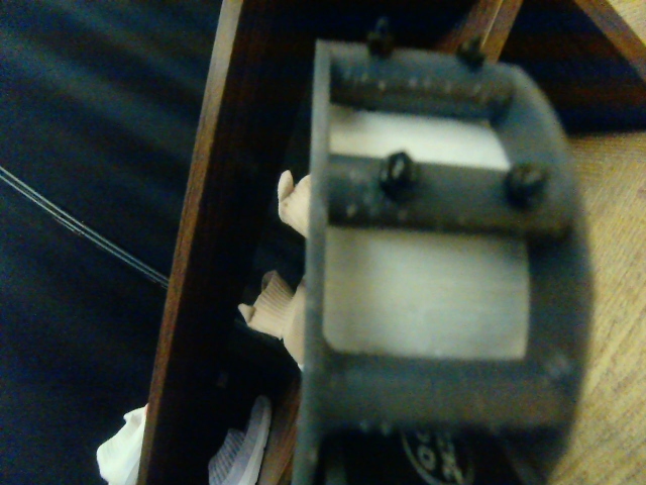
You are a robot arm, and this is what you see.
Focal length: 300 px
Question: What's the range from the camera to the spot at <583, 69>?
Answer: 16.1 centimetres

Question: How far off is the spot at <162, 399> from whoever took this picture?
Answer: 24.6 centimetres

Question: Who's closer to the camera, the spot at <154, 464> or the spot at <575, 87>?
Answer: The spot at <575, 87>

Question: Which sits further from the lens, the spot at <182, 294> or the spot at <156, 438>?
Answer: The spot at <156, 438>

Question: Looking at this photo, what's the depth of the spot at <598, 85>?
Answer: 16.5 centimetres

